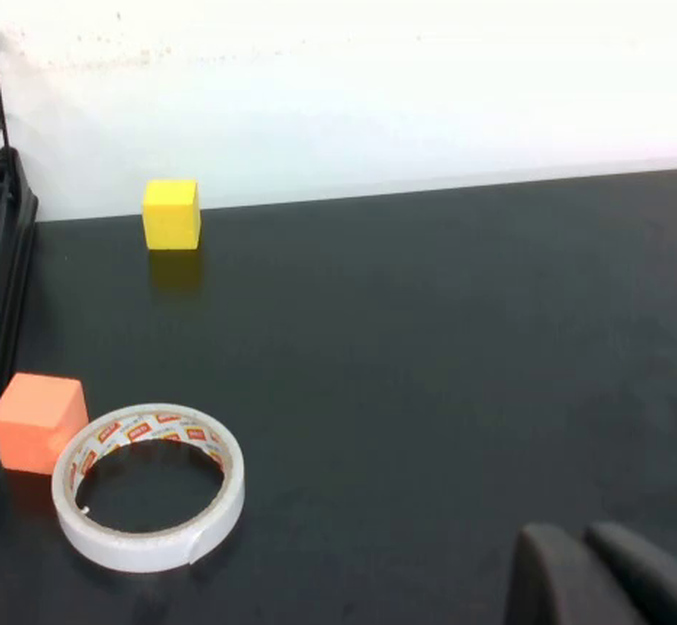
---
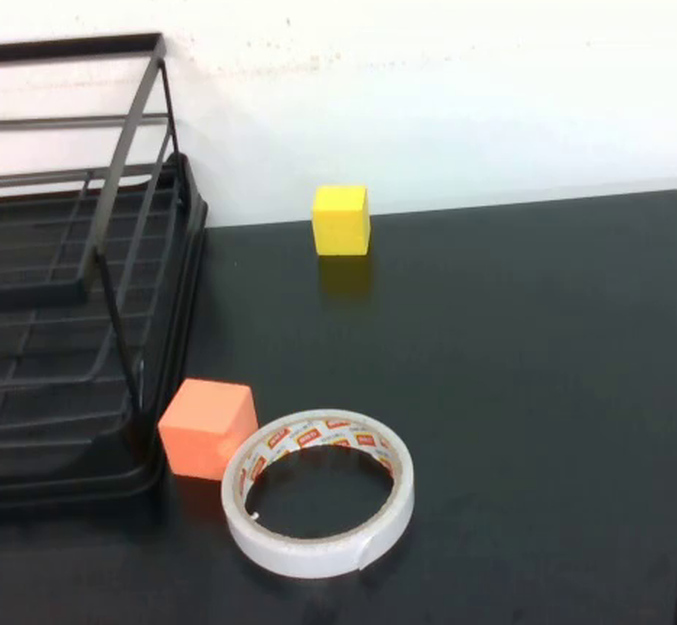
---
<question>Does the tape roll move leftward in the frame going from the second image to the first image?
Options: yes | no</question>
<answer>yes</answer>
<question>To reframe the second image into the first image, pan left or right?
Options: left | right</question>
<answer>right</answer>
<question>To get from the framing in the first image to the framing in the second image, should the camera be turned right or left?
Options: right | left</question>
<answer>left</answer>
